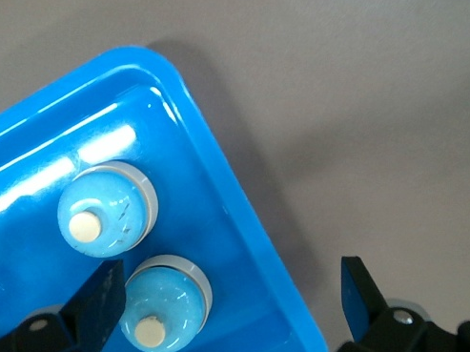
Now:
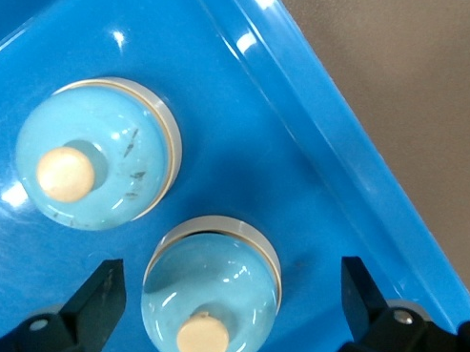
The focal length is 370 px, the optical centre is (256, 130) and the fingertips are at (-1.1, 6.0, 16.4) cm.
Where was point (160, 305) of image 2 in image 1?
[129, 308]
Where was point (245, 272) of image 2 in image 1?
[184, 296]
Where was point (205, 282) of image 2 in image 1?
[158, 298]
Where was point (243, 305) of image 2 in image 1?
[178, 316]
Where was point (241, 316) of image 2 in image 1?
[176, 322]
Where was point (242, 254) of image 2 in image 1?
[184, 284]
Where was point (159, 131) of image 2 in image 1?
[142, 203]
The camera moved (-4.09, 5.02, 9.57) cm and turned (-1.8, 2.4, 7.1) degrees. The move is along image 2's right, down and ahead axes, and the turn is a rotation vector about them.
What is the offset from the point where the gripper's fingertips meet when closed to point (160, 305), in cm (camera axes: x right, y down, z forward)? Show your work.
In image 1: (129, 308)
Lens distortion: small
Without the rotation = (129, 308) rotated by (1.8, -2.4, -7.1) degrees = (136, 311)
Disparity in x = 136 - 160 = -24 px
Pixels from centre = 136 - 256 = -120 px
Depth = (focal length × move right - pixels from centre × move ahead) / disparity = (370 × (-4.09) - (-120) × 9.57) / (-24) = (-1513.3 - (-1148.4)) / (-24) = -364.9 / (-24) = 15.2 cm
Right of the camera = (x - centre x) × depth / focal length = (160 - 256) × 15.2 / 370 = -3.9 cm
Down from the camera = (y - centre y) × depth / focal length = (305 - 130) × 15.2 / 370 = 7.2 cm
From the fingertips = (right, down, depth) - fingertips = (-3.9, 7.2, 15.2) - (-1.1, 6.0, 16.4) = (-2.8, 1.2, -1.2) cm
Between the fingers? maybe
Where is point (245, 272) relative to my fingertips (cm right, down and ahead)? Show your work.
In image 1: (184, 296)
Lens distortion: small
Without the rotation = (184, 296) rotated by (1.8, -2.4, -7.1) degrees = (189, 292)
Disparity in x = 189 - 245 = -56 px
Pixels from centre = 189 - 256 = -67 px
Depth = (focal length × move right - pixels from centre × move ahead) / disparity = (370 × (-4.09) - (-67) × 9.57) / (-56) = (-1513.3 - (-641.19)) / (-56) = -872.11 / (-56) = 15.6 cm
Right of the camera = (x - centre x) × depth / focal length = (245 - 256) × 15.6 / 370 = -0.5 cm
Down from the camera = (y - centre y) × depth / focal length = (272 - 130) × 15.6 / 370 = 6.0 cm
From the fingertips = (right, down, depth) - fingertips = (-0.5, 6.0, 15.6) - (-1.1, 6.0, 16.4) = (0.6, 0.0, -0.8) cm
Between the fingers? yes
